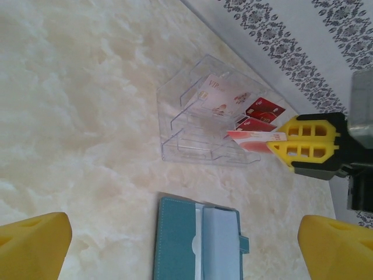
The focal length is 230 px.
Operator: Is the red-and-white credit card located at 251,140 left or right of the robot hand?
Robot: Right
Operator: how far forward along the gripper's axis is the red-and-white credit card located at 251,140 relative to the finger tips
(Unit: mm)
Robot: 147 mm
